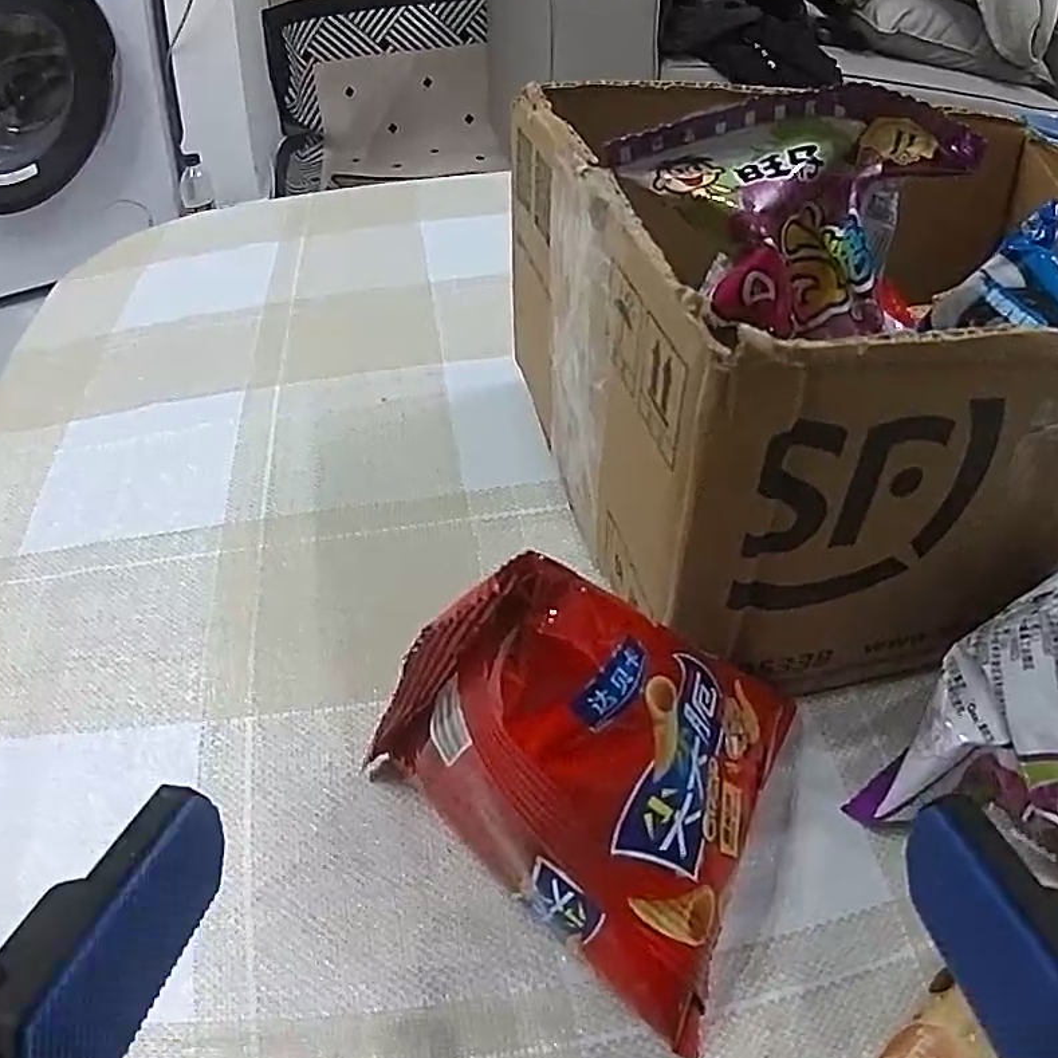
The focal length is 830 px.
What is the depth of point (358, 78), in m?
2.400
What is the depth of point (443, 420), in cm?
36.8
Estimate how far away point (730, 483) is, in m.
0.184
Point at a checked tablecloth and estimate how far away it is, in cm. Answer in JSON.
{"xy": [161, 522], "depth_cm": 31.8}
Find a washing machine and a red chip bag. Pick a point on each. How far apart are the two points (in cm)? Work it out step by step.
Washing machine: pixel (14, 79), depth ≈ 152.9 cm
Red chip bag: pixel (604, 777), depth ≈ 17.2 cm
Gap in the image plane ≈ 195.0 cm
Depth gap = 152.9 - 17.2 = 135.7 cm
Straight-line distance = √(gap in the image plane² + depth gap²) = √(195.0² + 135.7²) = 237.6 cm
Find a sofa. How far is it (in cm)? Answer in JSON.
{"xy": [571, 18], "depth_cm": 151.1}
